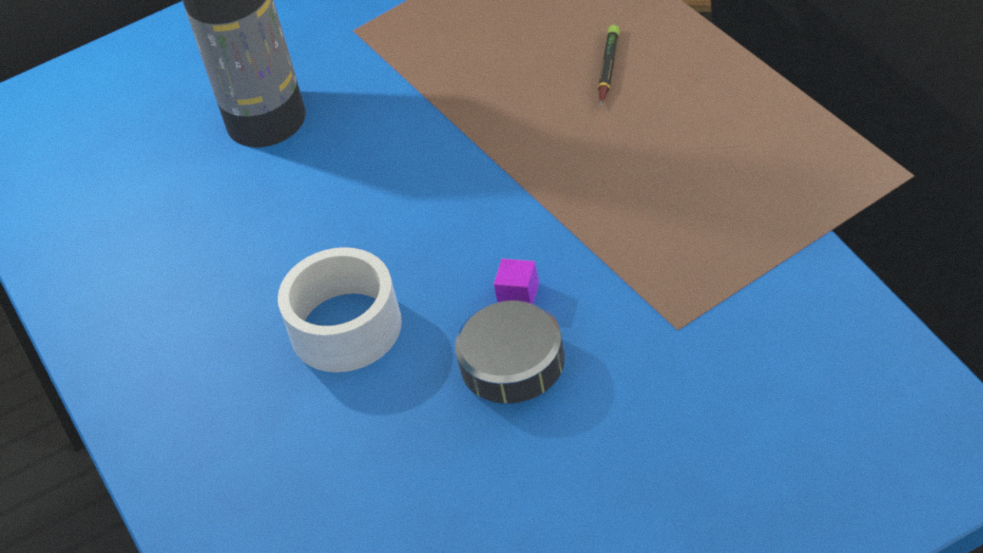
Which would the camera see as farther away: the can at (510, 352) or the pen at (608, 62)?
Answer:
pen
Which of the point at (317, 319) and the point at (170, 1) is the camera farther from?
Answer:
point at (170, 1)
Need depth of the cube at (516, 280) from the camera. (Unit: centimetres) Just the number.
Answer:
156
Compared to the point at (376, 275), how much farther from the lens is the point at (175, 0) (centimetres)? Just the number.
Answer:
48
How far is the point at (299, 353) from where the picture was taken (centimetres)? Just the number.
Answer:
157
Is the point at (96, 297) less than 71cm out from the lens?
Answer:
No
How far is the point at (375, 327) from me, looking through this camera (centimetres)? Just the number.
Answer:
154
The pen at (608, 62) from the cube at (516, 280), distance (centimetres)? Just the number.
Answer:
29
